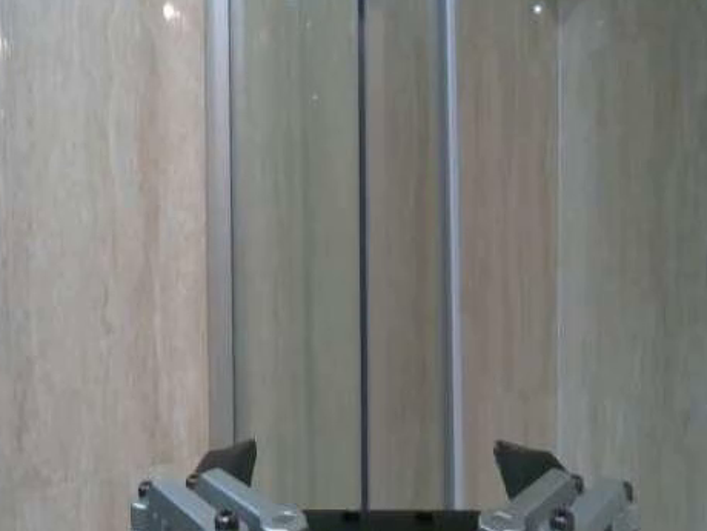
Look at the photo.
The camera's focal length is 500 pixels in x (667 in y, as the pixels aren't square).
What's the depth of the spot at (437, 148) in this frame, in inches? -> around 17.2 inches
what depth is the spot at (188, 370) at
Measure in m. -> around 0.757 metres
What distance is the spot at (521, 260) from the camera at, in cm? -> around 116.3 centimetres
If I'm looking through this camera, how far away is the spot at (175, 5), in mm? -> around 753 millimetres
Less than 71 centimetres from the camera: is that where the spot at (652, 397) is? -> no
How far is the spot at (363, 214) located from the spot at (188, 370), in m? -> around 0.419 metres
